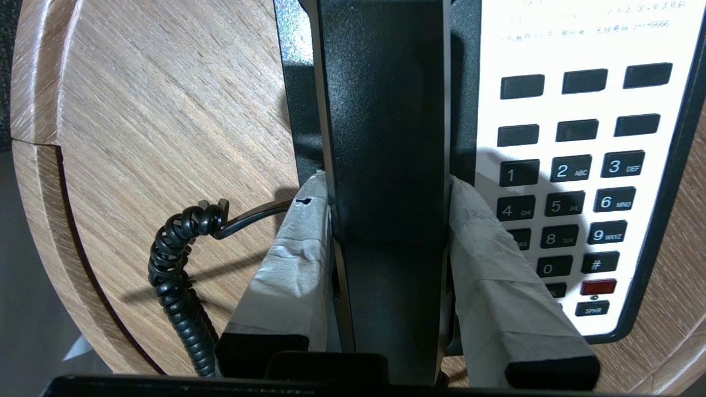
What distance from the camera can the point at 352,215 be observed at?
0.405 ft

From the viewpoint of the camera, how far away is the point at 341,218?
123mm

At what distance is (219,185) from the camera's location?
19.4 centimetres

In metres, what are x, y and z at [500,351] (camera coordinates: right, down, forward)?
(0.032, 0.032, 0.077)

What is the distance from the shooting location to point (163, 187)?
0.197 m

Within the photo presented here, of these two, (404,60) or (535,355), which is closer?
(535,355)

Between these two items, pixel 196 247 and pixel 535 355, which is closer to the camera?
pixel 535 355

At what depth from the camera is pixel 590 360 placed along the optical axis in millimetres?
73

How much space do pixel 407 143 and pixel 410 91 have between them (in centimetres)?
1.6

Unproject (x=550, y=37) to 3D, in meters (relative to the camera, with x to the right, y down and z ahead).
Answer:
(0.070, -0.059, 0.127)

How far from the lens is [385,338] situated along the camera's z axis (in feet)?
0.469

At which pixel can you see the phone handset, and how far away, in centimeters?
[386, 137], 11.6 centimeters

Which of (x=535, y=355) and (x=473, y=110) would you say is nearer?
(x=535, y=355)

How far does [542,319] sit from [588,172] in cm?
9.1

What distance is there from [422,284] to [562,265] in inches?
2.95

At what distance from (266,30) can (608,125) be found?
0.495 feet

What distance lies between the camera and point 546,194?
15.0 cm

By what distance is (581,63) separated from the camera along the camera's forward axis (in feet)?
0.427
